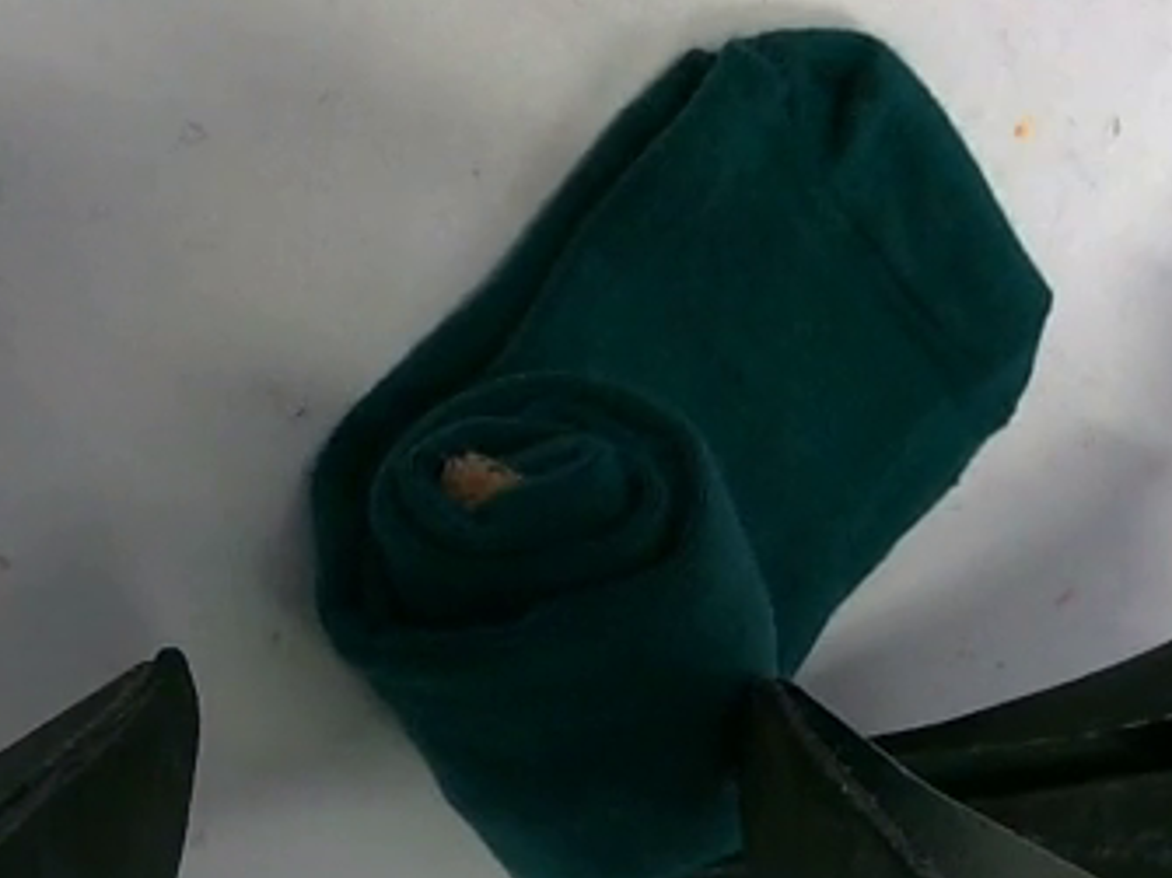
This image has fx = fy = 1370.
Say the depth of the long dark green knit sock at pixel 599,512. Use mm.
153
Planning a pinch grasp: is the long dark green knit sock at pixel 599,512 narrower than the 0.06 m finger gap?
No
